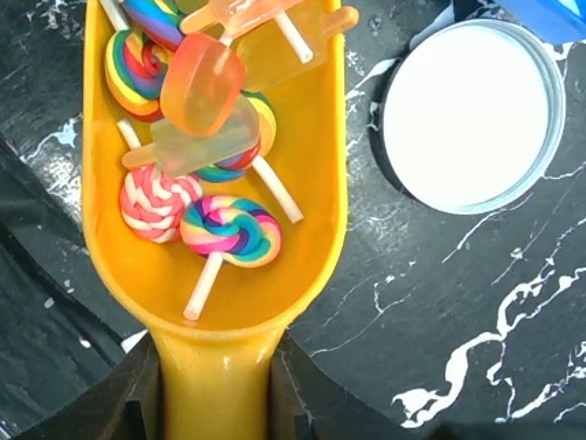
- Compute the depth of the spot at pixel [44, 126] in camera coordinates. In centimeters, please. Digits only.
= 25.2
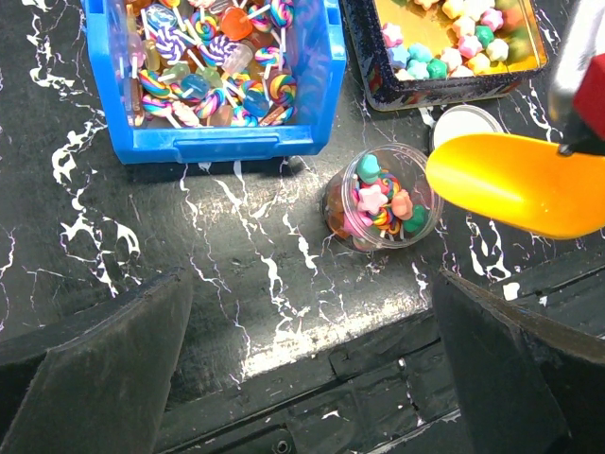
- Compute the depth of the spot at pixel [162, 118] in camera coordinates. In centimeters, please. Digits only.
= 30.1
